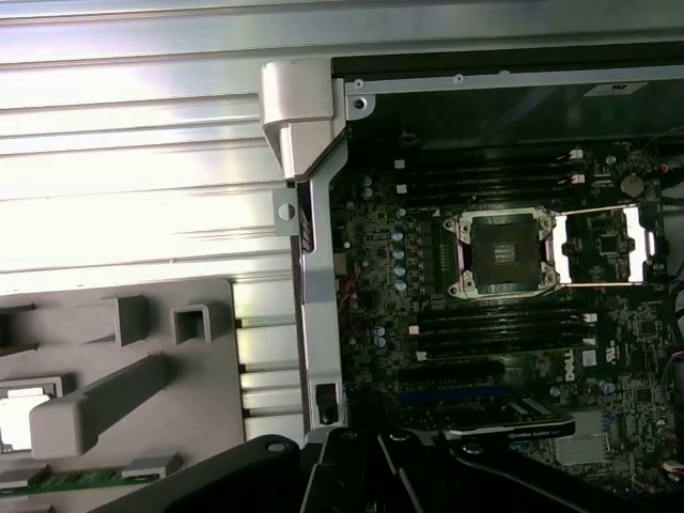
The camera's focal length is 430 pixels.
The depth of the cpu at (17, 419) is 346 millimetres.
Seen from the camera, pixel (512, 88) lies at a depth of 212 millimetres.
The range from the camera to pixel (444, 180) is 357 millimetres.
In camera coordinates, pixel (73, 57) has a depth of 370 millimetres.
